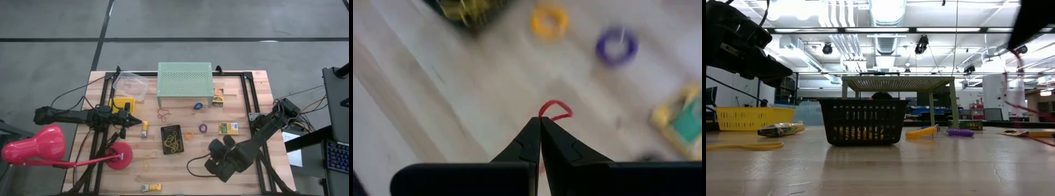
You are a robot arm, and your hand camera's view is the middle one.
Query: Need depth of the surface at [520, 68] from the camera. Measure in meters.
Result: 0.241
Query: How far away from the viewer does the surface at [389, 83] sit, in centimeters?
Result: 24.4
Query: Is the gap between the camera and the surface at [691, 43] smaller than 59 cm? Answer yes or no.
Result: yes
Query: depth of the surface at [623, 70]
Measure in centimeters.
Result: 23.4
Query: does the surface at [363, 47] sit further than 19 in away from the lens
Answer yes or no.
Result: no
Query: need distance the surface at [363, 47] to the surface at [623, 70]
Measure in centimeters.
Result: 36.8
